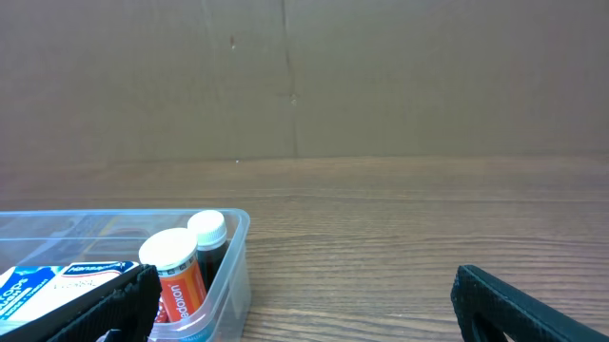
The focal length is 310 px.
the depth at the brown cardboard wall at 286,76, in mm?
Roughly 573 mm
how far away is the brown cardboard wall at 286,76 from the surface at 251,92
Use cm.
Roughly 7.7 cm
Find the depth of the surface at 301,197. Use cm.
Roughly 50.5 cm
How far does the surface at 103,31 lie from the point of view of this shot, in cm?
Roughly 57.9 cm
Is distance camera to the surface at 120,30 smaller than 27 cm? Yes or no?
No
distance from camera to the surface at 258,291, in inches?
Roughly 13.1 in
